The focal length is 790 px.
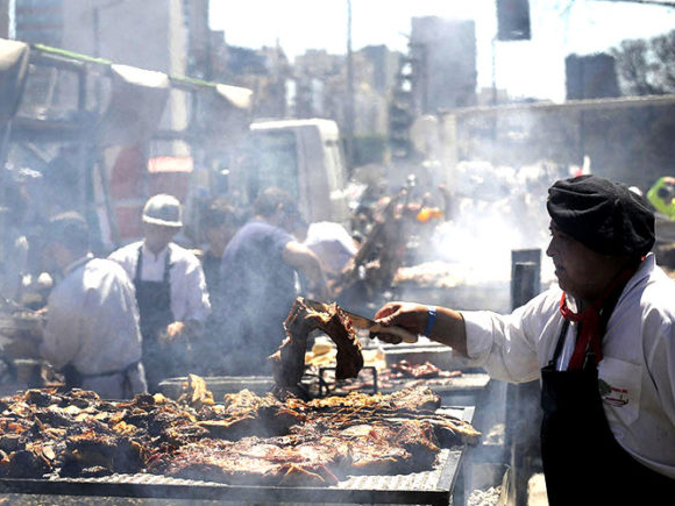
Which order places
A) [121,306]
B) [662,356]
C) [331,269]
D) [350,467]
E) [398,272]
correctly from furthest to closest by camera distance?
1. [398,272]
2. [331,269]
3. [121,306]
4. [350,467]
5. [662,356]

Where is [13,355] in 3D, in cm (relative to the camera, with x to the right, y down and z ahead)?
(-258, 81, 627)

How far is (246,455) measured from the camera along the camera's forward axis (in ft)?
11.9

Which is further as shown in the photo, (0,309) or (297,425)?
(0,309)

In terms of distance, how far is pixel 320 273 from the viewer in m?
7.34

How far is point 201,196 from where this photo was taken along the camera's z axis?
11973 mm

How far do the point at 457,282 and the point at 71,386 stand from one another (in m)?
6.32

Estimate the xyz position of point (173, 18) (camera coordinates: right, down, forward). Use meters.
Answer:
(-3.17, -4.55, 15.32)

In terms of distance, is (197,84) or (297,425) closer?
(297,425)

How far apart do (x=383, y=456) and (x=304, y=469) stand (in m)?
0.40

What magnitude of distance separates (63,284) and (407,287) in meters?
6.22

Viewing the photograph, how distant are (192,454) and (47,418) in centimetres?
107

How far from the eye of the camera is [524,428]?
16.8 feet

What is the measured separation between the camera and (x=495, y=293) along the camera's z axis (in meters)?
10.6

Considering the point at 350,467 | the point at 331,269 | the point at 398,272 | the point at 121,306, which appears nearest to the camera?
the point at 350,467

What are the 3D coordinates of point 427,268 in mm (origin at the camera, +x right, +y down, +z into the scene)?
(1468, 246, 12981)

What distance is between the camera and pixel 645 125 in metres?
26.4

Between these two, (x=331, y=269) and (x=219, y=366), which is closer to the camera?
(x=219, y=366)

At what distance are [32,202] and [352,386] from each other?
5.16 m

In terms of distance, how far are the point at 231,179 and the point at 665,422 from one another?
1036 cm

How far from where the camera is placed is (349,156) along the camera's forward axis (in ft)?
122

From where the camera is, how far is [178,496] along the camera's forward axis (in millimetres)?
3425

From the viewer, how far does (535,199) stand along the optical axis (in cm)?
1625
